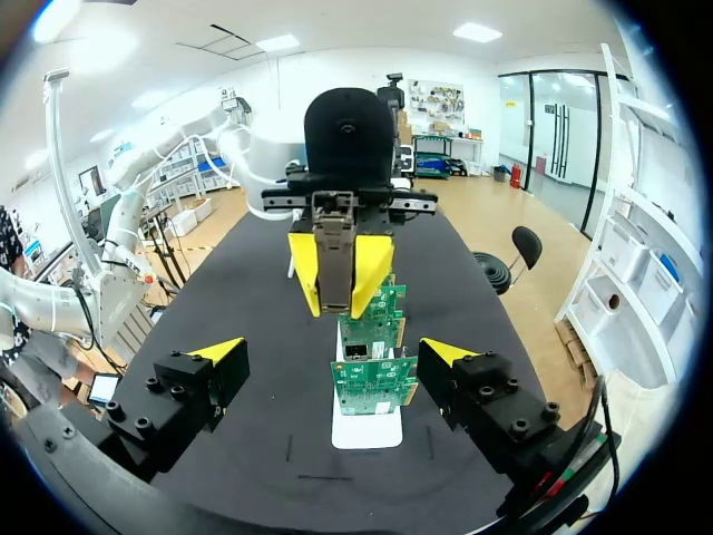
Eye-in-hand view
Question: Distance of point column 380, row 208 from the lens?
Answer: 157 mm.

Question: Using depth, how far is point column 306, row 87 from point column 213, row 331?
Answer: 4384 mm.

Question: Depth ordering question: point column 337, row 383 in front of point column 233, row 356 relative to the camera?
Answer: No.

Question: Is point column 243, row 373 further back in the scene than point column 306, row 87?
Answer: No.

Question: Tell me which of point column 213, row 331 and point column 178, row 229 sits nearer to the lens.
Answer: Point column 213, row 331.

